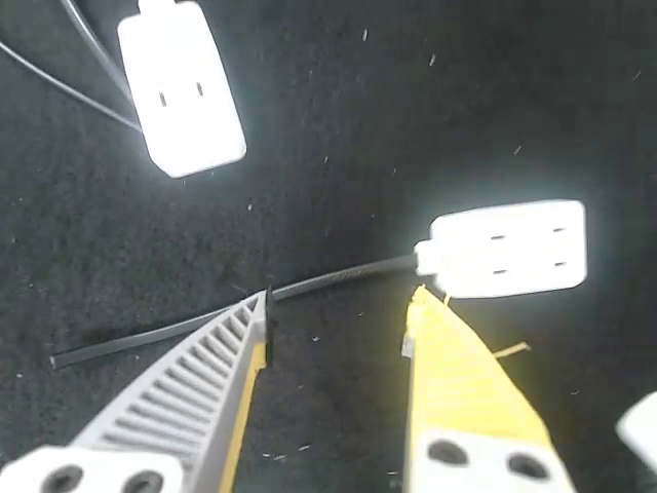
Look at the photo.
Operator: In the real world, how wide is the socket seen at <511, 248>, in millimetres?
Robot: 32 mm
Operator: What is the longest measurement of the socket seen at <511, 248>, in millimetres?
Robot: 59 mm
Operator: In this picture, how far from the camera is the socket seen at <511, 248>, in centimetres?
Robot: 16.2 cm
